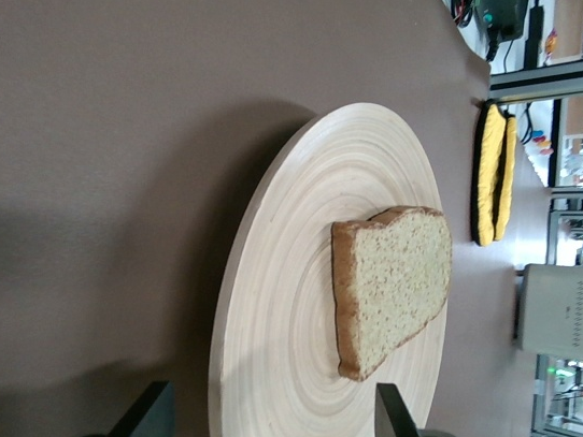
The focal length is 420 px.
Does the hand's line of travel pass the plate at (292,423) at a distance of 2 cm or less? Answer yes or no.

no

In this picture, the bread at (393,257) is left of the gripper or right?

right

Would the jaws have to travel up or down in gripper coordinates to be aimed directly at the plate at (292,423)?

down

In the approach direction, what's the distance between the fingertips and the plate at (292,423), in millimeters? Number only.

90

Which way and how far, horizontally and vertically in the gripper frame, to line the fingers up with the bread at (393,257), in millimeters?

right by 82; up by 47

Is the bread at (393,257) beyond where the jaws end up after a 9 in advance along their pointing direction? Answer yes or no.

no

